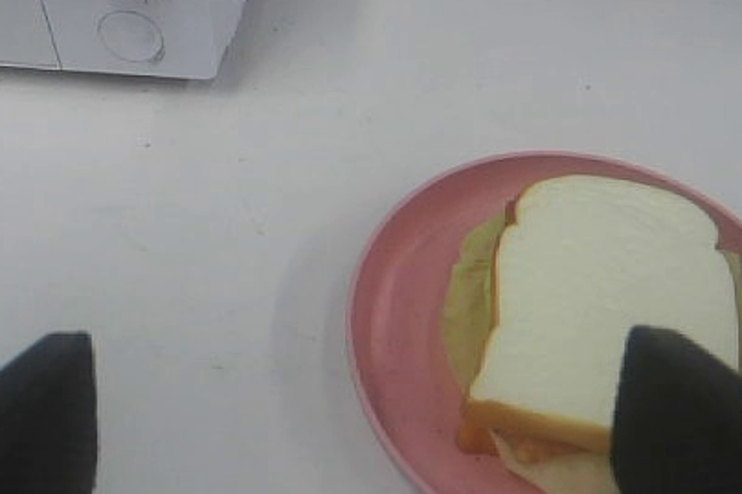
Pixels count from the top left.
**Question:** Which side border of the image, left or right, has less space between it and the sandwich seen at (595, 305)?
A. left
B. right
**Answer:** B. right

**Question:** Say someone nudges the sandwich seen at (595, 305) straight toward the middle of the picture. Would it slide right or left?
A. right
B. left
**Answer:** B. left

